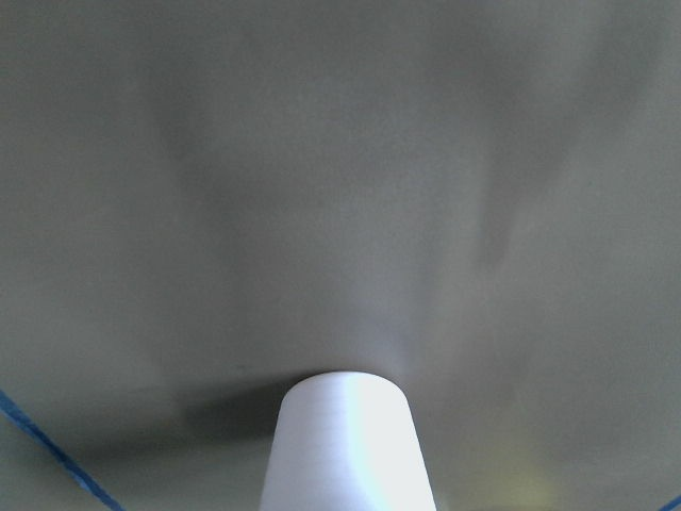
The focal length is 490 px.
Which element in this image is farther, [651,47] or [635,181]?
[635,181]

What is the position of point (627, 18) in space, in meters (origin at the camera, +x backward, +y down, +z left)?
(-0.108, -0.052, -0.063)

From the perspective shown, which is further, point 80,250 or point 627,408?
point 627,408

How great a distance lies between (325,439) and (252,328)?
0.164 feet

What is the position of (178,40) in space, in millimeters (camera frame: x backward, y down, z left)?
(-109, -47, 36)

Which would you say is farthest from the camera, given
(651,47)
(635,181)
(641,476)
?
(641,476)

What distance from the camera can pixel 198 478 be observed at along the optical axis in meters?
0.298

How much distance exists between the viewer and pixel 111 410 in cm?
23.3

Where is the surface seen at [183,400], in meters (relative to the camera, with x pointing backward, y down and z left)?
(-0.228, 0.068, 0.073)

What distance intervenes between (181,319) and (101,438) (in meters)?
0.120

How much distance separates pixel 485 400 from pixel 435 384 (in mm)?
31

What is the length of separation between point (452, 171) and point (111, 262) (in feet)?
0.364

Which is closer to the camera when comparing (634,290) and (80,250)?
(80,250)

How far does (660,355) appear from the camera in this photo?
0.209 metres

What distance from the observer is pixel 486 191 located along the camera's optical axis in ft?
0.465

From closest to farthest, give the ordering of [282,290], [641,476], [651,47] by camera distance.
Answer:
1. [651,47]
2. [282,290]
3. [641,476]

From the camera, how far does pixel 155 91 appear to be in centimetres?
11.7

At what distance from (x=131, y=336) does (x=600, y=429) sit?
0.238m

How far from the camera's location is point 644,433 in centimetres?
26.7

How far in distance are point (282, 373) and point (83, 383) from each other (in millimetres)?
88

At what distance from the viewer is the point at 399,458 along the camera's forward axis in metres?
0.184

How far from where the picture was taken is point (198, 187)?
0.139 meters

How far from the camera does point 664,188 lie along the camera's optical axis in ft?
0.468
